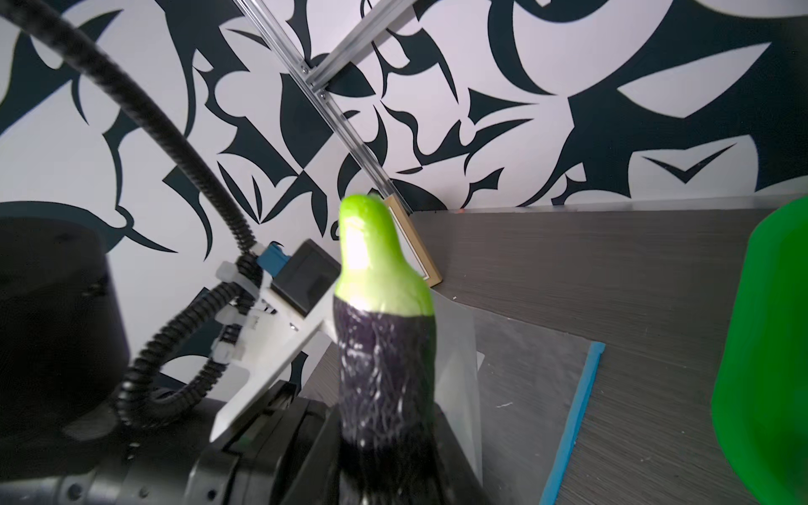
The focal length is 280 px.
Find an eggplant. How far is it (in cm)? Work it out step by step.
Location: (384, 349)
Opposite edges: (339, 352), (435, 347)
Size in the image = sqrt((435 - 339)^2 + (352 - 347)^2) = 96 px
True size ≈ 2.4 cm
Distance = focal length * true size / size in the image = 280 * 2.4 / 96 = 7.0 cm
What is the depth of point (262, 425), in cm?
13.2
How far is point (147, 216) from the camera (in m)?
0.524
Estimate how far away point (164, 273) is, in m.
0.551
